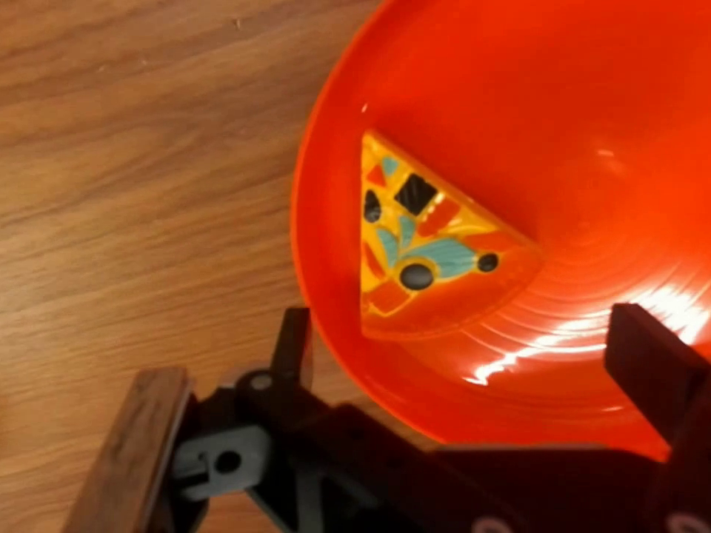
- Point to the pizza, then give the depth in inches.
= <420, 244>, 7 in
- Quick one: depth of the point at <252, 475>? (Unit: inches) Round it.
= 5
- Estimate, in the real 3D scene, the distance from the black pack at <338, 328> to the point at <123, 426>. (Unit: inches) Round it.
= Can't see any black pack.
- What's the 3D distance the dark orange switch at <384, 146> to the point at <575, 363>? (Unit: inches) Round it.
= Not in this picture.
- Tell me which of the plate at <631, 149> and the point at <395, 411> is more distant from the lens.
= point at <395, 411>
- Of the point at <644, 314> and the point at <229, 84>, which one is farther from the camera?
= point at <229, 84>
